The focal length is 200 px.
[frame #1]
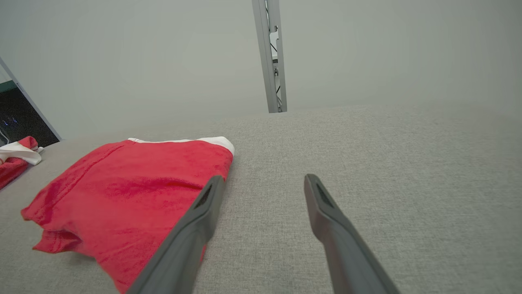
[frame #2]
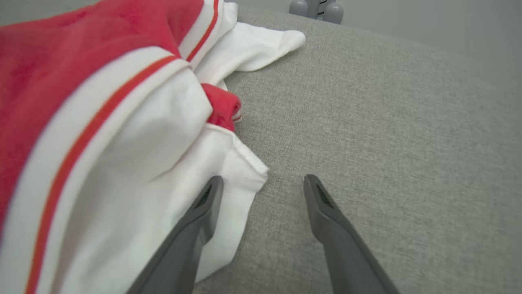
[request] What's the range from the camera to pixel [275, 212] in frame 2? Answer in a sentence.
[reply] It's 4.7 inches away.
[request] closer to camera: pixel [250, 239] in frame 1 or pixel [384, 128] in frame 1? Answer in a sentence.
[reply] The closer one is pixel [250, 239] in frame 1.
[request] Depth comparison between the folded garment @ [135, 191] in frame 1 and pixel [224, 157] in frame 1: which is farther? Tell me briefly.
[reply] Pixel [224, 157] in frame 1, by depth.
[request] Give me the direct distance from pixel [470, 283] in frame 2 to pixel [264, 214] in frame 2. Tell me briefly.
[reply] Looks like 5.0 inches.
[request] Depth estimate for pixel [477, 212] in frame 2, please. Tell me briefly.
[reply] Approximately 5.1 inches.
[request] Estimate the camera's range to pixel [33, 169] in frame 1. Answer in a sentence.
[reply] Pixel [33, 169] in frame 1 sits about 15.5 inches away.
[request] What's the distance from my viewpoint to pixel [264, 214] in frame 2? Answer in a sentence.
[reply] I'd estimate 4.6 inches.
